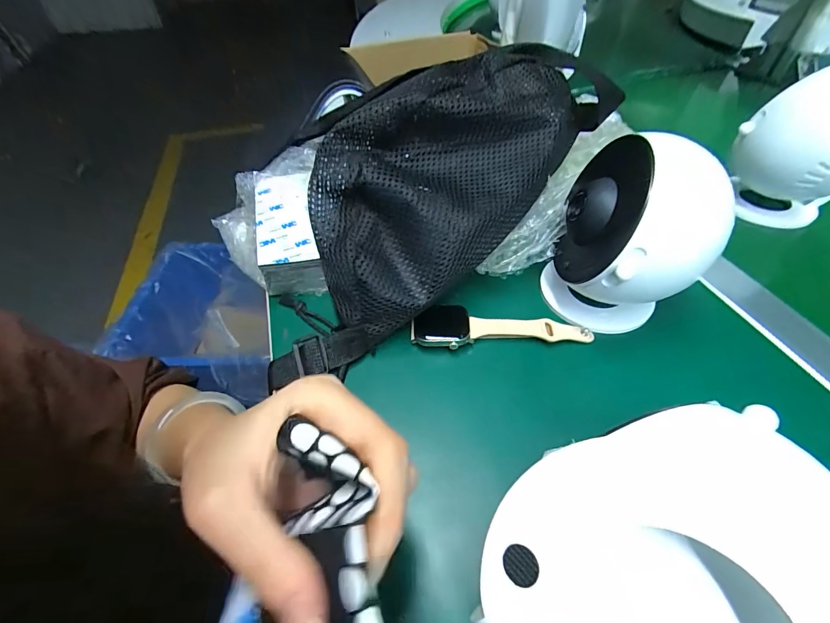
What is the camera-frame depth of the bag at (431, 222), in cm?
26.8
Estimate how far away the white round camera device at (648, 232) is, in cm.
25.1
